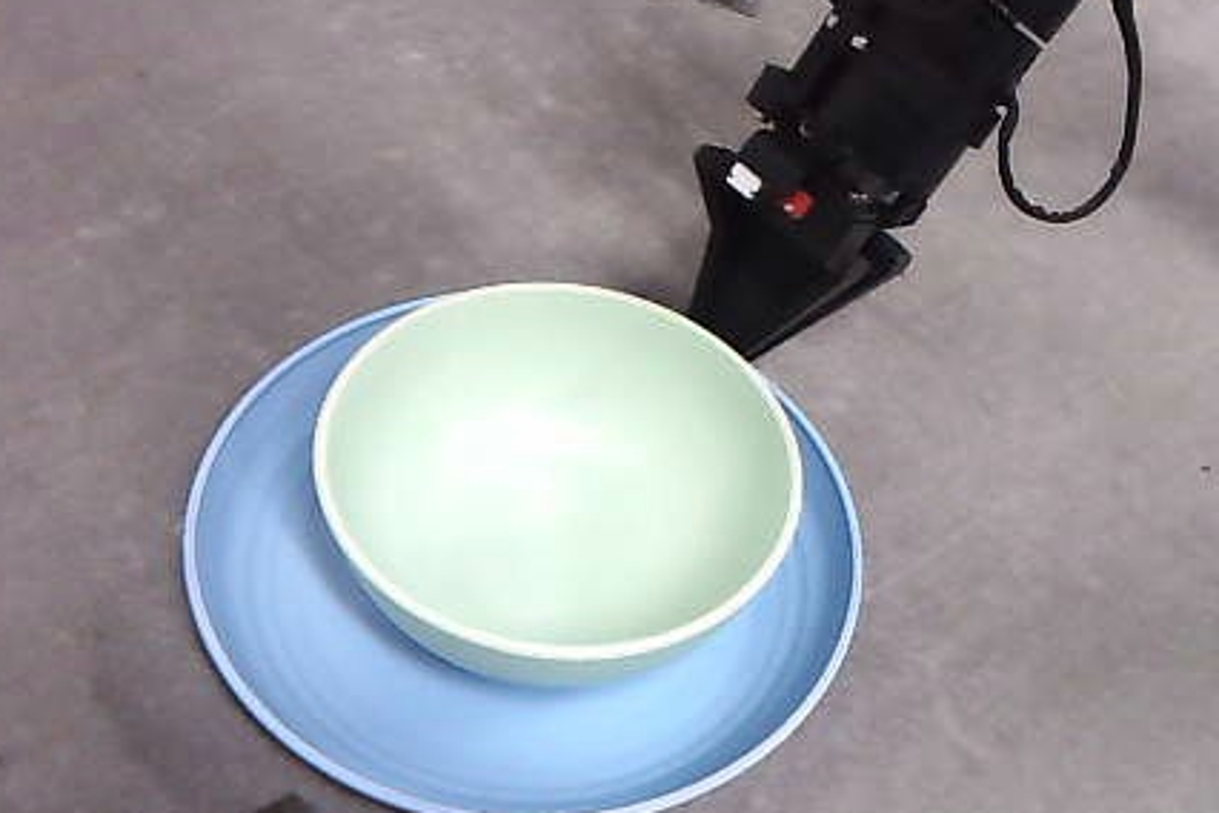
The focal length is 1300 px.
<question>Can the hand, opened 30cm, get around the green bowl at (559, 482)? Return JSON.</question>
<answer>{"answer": true}</answer>
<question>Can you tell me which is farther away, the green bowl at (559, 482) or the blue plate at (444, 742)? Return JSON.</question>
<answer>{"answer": "green bowl"}</answer>
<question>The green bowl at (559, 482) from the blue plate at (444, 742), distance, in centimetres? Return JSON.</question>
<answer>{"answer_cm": 10}</answer>
